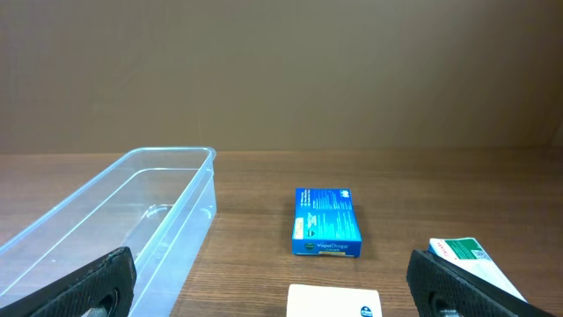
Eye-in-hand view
<question>If the wrist turned the camera toward the white-green box seen at (471, 261), would it be turning right or left?</question>
<answer>right</answer>
<question>To look directly at the white-green box seen at (471, 261), should a person sharing the camera's viewpoint turn left or right?</question>
<answer>right</answer>
